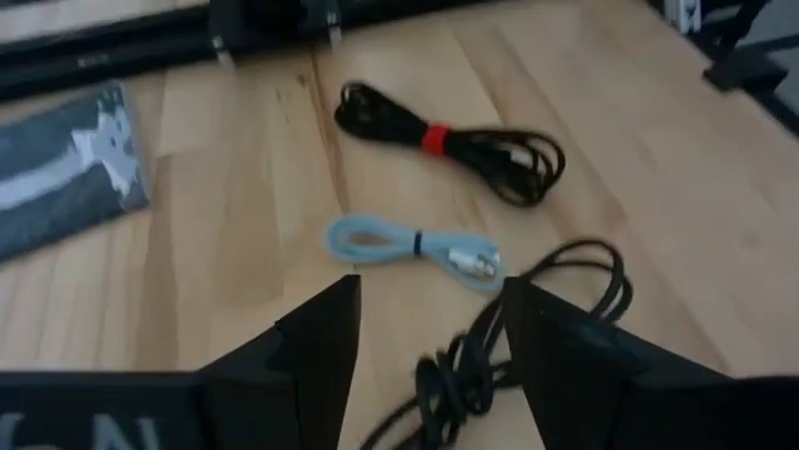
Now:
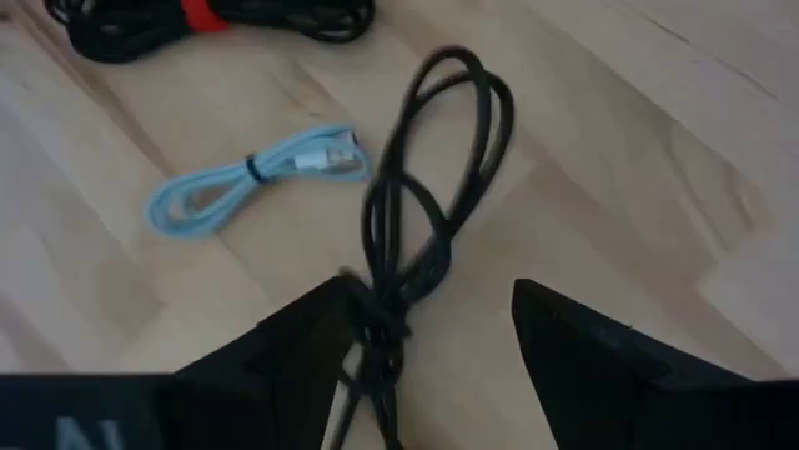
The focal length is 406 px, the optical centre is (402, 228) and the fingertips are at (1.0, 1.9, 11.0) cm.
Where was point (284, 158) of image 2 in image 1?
[442, 246]
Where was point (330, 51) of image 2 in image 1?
[500, 204]
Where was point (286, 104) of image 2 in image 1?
[452, 220]
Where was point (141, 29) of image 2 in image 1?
[386, 128]
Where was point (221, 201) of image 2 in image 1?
[377, 248]
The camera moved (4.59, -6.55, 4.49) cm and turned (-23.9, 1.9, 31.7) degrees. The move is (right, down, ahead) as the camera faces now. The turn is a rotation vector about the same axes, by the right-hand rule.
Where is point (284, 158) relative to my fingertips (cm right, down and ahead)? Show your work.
Same point in image 1: (442, 246)
Lens distortion: small
Corrected for the turn = (442, 246) rotated by (23.9, -1.9, -31.7) degrees = (387, 56)
Disparity in x = 387 - 284 = 103 px
Pixels from centre = 387 - 402 = -15 px
Depth = (focal length * move right - pixels from centre * move ahead) / disparity = (406 * 4.59 - (-15) * 4.49) / 103 = (1863.54 - (-67.35)) / 103 = 1930.89 / 103 = 18.7 cm
Right of the camera = (x - centre x) * depth / focal length = (284 - 402) * 18.7 / 406 = -5.4 cm
Down from the camera = (y - centre y) * depth / focal length = (158 - 228) * 18.7 / 406 = -3.2 cm
Offset = (right, down, depth) - fingertips = (-5.4, -3.2, 18.7) - (1.0, 1.9, 11.0) = (-6.4, -5.1, 7.7) cm
Between the fingers? no
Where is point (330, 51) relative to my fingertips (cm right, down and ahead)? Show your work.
Same point in image 1: (500, 204)
Lens distortion: small
Corrected for the turn = (500, 204) rotated by (23.9, -1.9, -31.7) degrees = (418, -26)
Disparity in x = 418 - 330 = 88 px
Pixels from centre = 418 - 402 = 16 px
Depth = (focal length * move right - pixels from centre * move ahead) / disparity = (406 * 4.59 - 16 * 4.49) / 88 = (1863.54 - 71.84) / 88 = 1791.7 / 88 = 20.4 cm
Right of the camera = (x - centre x) * depth / focal length = (330 - 402) * 20.4 / 406 = -3.6 cm
Down from the camera = (y - centre y) * depth / focal length = (51 - 228) * 20.4 / 406 = -8.9 cm
Offset = (right, down, depth) - fingertips = (-3.6, -8.9, 20.4) - (1.0, 1.9, 11.0) = (-4.6, -10.8, 9.4) cm
Between the fingers? no
